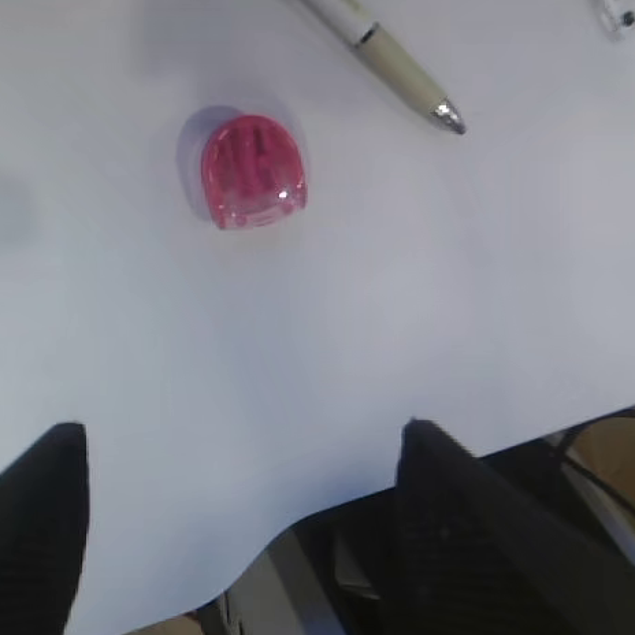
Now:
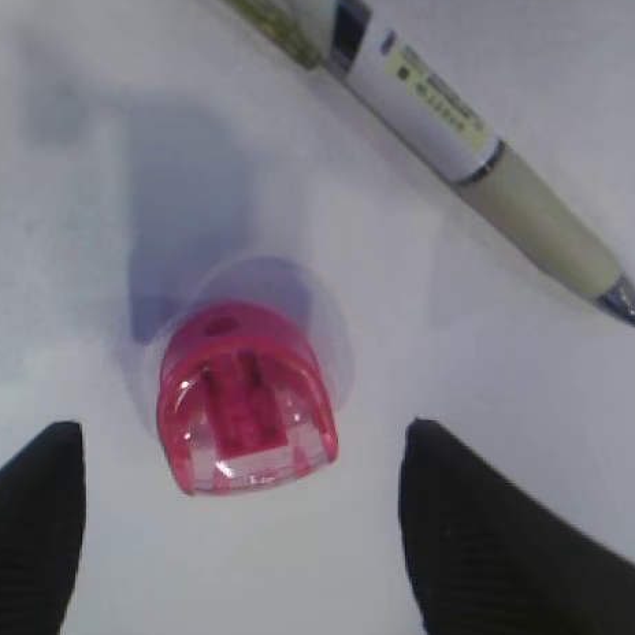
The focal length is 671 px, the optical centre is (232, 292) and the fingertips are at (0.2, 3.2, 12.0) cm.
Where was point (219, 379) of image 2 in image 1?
[240, 144]
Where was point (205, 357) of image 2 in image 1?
[234, 129]
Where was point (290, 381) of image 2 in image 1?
[280, 146]
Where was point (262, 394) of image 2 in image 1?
[264, 157]
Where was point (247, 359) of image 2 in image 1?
[256, 131]
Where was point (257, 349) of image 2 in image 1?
[262, 125]
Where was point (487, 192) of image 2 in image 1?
[370, 48]
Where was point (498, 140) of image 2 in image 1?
[374, 20]
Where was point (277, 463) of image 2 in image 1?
[273, 203]
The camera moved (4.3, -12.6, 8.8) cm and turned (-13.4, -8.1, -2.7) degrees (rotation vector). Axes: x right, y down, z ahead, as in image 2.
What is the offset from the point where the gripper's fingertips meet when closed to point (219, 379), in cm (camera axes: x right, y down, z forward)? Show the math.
Match in image 1: (240, 144)
Lens distortion: small
Corrected for the turn = (240, 144) rotated by (13.4, 8.1, 2.7) degrees = (353, -33)
Shift in y = -33 - 379 = -412 px
Pixels from centre = -33 - 292 = -325 px
Depth = (focal length * move down - pixels from centre * move ahead) / shift = (671 * (-12.6) - (-325) * 8.8) / (-412) = (-8454.6 - (-2860)) / (-412) = -5594.6 / (-412) = 13.6 cm
Right of the camera = (x - centre x) * depth / focal length = (219 - 232) * 13.6 / 671 = -0.3 cm
Down from the camera = (y - centre y) * depth / focal length = (379 - 292) * 13.6 / 671 = 1.8 cm
From the fingertips = (right, down, depth) - fingertips = (-0.3, 1.8, 13.6) - (0.2, 3.2, 12.0) = (-0.5, -1.4, 1.6) cm
Would the fingertips close on that exact spot? no
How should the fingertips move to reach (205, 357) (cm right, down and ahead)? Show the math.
Match in image 1: (234, 129)
Lens distortion: small
Corrected for the turn = (234, 129) rotated by (13.4, 8.1, 2.7) degrees = (347, -51)
Shift in y = -51 - 357 = -408 px
Pixels from centre = -51 - 292 = -343 px
Depth = (focal length * move down - pixels from centre * move ahead) / shift = (671 * (-12.6) - (-343) * 8.8) / (-408) = (-8454.6 - (-3018.4)) / (-408) = -5436.2 / (-408) = 13.3 cm
Right of the camera = (x - centre x) * depth / focal length = (205 - 232) * 13.3 / 671 = -0.5 cm
Down from the camera = (y - centre y) * depth / focal length = (357 - 292) * 13.3 / 671 = 1.3 cm
From the fingertips = (right, down, depth) - fingertips = (-0.5, 1.3, 13.3) - (0.2, 3.2, 12.0) = (-0.7, -1.9, 1.3) cm
Would the fingertips close on that exact spot? no
